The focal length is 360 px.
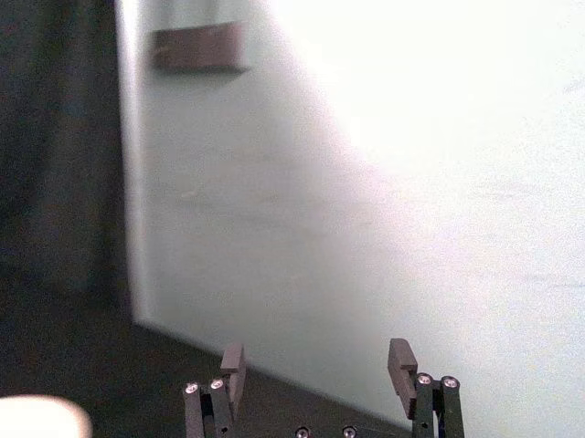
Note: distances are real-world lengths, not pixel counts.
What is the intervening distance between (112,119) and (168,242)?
33.1cm

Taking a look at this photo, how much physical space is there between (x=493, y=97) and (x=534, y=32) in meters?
0.105

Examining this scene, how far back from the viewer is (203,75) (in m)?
0.836

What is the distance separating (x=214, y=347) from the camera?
35.74 inches

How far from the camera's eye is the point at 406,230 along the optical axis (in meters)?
0.669

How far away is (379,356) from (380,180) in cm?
35.0

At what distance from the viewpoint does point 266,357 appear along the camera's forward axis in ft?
2.750

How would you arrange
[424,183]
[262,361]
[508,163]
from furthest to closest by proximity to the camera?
[262,361] → [424,183] → [508,163]

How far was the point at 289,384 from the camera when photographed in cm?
46.2

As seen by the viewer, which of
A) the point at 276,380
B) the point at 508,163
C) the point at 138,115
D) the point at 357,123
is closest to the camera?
the point at 276,380

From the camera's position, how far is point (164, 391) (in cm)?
42.8

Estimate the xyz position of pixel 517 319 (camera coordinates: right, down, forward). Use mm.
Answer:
(381, 170, 602)

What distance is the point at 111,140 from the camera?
867mm

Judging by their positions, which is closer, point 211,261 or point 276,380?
point 276,380

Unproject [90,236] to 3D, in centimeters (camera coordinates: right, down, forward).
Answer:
(-50.5, 4.3, 89.4)

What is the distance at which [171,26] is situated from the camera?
85.5 centimetres

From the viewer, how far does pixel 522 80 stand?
1.854 ft

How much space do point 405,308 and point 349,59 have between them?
1.601 feet

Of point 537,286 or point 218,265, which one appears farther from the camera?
point 218,265

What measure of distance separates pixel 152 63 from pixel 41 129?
292 mm

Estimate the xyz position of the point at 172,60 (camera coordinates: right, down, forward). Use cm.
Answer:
(-28.0, -37.3, 83.6)

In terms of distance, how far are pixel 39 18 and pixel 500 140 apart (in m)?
0.945

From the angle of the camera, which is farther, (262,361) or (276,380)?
(262,361)
